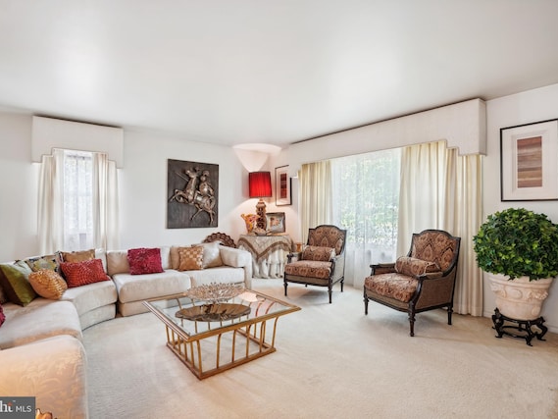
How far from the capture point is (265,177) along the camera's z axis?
20.3 feet

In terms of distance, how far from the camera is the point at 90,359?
2607 mm

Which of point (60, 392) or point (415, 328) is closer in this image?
point (60, 392)

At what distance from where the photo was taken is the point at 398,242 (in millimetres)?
4424

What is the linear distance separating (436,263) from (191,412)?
2958 mm

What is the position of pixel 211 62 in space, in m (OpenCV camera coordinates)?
(-0.58, -1.27, 2.66)

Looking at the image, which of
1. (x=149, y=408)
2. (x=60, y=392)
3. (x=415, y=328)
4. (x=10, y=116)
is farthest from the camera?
(x=10, y=116)

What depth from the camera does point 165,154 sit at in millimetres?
5258

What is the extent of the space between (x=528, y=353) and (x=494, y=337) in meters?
0.35

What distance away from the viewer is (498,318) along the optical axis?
10.1 ft

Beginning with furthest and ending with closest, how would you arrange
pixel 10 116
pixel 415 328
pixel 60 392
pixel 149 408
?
1. pixel 10 116
2. pixel 415 328
3. pixel 149 408
4. pixel 60 392

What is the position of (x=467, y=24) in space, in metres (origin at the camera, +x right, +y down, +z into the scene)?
(1.29, -1.27, 2.10)

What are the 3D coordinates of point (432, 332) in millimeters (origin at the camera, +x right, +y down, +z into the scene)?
(1598, 1271, 3199)

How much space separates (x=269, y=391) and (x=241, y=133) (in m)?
3.92

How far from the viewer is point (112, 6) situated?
1912 mm

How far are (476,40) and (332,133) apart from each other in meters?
2.85

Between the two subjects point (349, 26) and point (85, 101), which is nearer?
point (349, 26)

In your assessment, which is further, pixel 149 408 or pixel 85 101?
pixel 85 101

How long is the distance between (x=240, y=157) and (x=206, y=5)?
431 cm

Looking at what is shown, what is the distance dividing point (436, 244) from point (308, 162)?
2.59 m

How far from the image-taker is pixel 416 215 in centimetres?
425

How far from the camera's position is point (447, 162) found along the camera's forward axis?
390cm

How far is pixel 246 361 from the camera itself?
2557 mm
